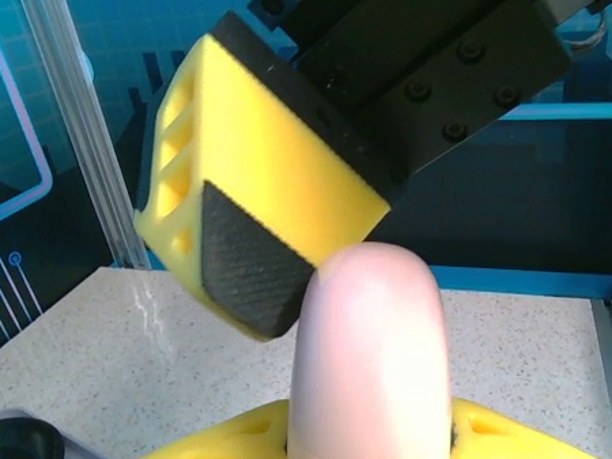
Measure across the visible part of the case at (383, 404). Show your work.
Actual size: about 1.9 cm
Endpoints: (290, 404), (450, 404)
Apparent size = 450 - 290 = 160 px
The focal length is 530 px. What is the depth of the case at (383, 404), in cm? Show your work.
Depth = focal length * actual size / apparent size = 530 * 1.9 / 160 = 6.3 cm
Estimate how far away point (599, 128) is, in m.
0.602
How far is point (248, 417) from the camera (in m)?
0.079
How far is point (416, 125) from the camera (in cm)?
13.8
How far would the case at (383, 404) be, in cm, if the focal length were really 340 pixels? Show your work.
Depth = focal length * actual size / apparent size = 340 * 1.9 / 160 = 4.0 cm
